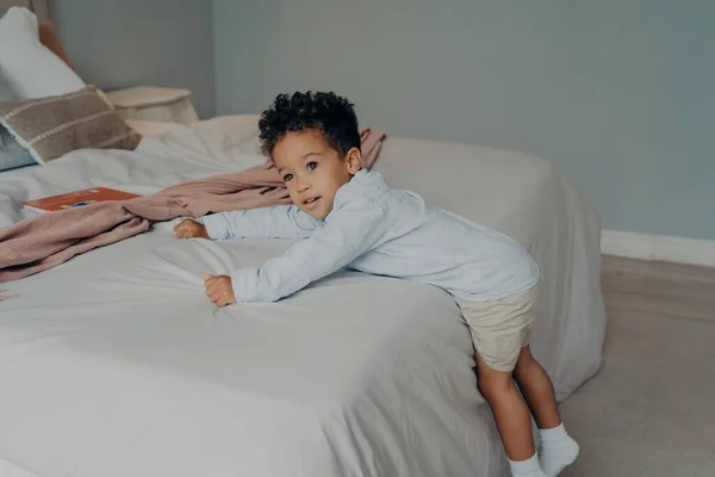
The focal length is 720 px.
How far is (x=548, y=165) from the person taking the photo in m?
2.20

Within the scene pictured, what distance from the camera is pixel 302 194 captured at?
1.39 m

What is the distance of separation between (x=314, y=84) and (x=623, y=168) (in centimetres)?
161

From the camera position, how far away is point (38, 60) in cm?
248

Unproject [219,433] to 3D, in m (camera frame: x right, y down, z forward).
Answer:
(-0.18, 0.25, 0.94)

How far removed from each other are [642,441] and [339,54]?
245cm

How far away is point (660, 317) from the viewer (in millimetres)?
2719

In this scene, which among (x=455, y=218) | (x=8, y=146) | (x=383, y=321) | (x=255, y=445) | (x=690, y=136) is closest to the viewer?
(x=255, y=445)

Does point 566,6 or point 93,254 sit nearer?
point 93,254

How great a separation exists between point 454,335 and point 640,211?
7.40ft

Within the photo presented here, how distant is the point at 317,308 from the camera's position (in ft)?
4.02

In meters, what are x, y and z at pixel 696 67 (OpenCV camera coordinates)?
(1.42, -0.72, 3.03)

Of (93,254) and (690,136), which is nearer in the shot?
(93,254)

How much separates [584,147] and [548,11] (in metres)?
0.63

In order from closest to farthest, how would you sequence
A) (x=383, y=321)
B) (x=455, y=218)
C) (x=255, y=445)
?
(x=255, y=445), (x=383, y=321), (x=455, y=218)

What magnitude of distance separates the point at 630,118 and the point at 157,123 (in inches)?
79.2

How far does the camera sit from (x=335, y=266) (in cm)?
130

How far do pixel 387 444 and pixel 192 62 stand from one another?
3204 millimetres

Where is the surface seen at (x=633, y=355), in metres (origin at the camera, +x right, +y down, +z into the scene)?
(0.93, 0.40, 2.44)

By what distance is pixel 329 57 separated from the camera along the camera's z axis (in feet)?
12.3

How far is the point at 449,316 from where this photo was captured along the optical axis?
134cm

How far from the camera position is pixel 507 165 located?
214cm

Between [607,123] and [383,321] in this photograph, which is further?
[607,123]
